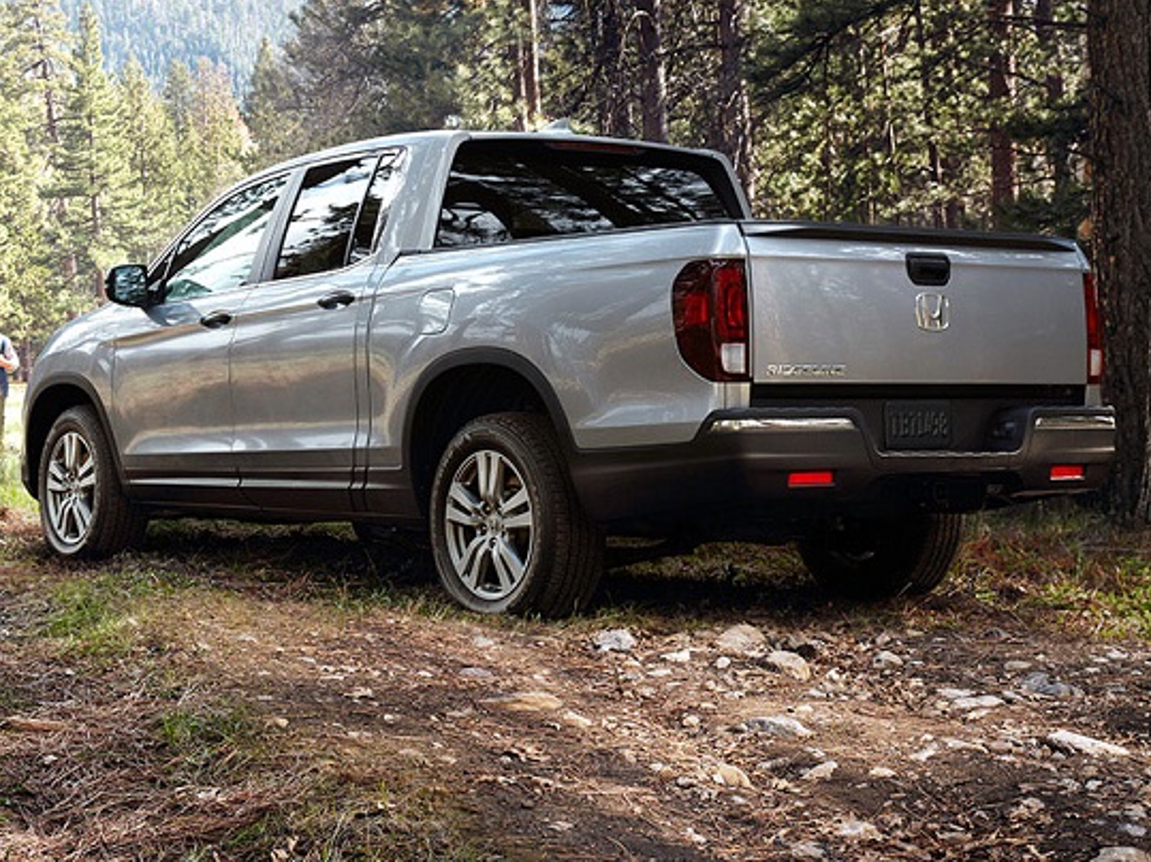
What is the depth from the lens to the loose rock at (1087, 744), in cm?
416.8
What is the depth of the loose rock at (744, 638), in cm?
563.7
